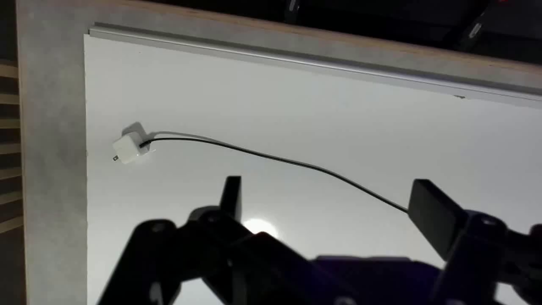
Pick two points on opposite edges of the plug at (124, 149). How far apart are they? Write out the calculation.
Real size ≈ 5.7 cm
Endpoints: (114, 156), (142, 139)
Apparent size = sqrt((142 - 114)^2 + (156 - 139)^2) = 33 px
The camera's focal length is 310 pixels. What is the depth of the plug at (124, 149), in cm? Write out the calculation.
Distance = focal length * real size / apparent size = 310 * 5.7 / 33 = 53.5 cm
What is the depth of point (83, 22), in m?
0.547
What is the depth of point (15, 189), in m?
0.788
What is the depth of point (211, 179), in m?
0.554
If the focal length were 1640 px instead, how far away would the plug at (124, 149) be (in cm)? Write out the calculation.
Distance = focal length * real size / apparent size = 1640 * 5.7 / 33 = 283.3 cm
